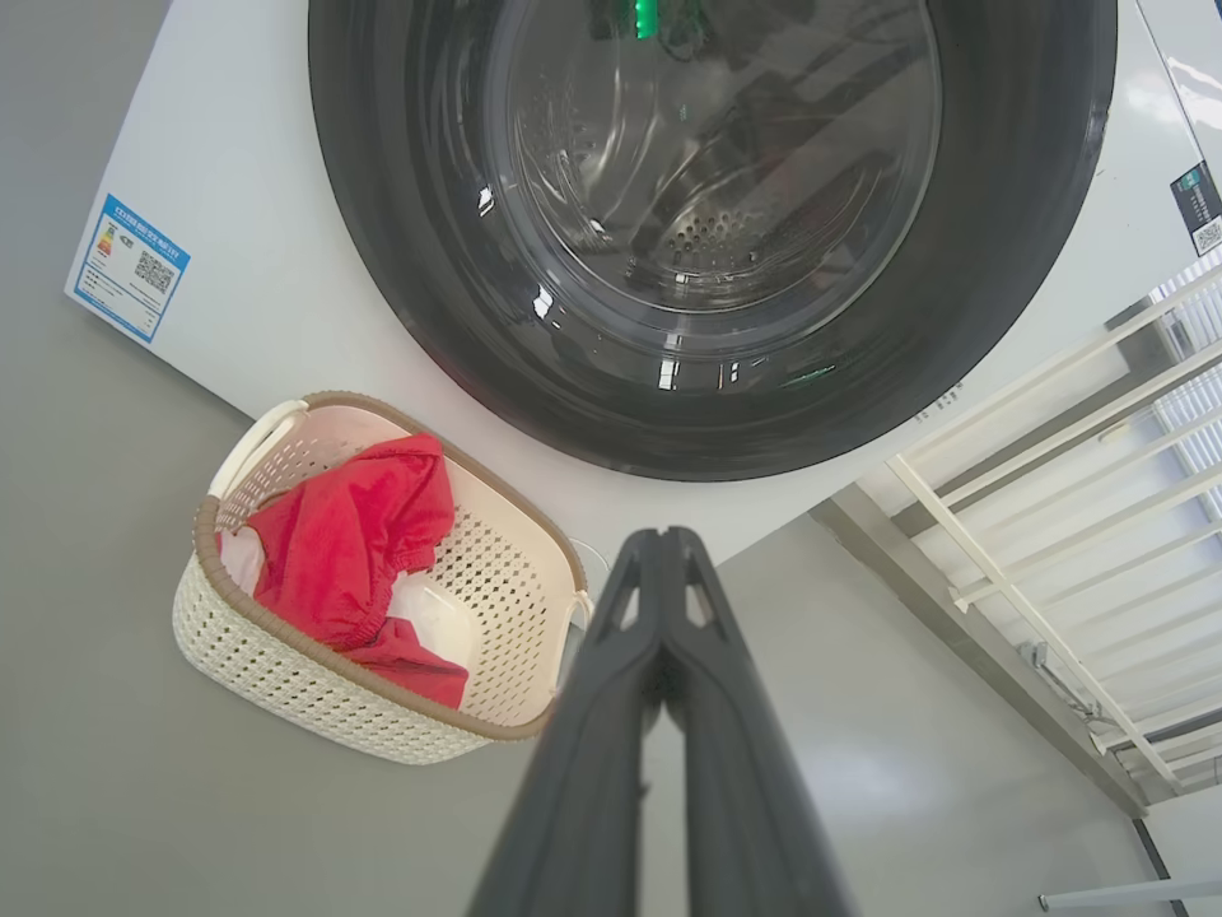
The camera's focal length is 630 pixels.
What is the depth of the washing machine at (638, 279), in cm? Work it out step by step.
Physical size ≈ 83.7 cm
Edges: (68, 279), (1164, 279)
Size in pixels = 1164 - 68 = 1096 px
Depth = focal length × physical size / size in pixels = 630 × 83.7 / 1096 = 48.1 cm
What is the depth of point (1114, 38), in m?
0.331
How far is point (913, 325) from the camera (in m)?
0.436
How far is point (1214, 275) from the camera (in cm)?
126.4
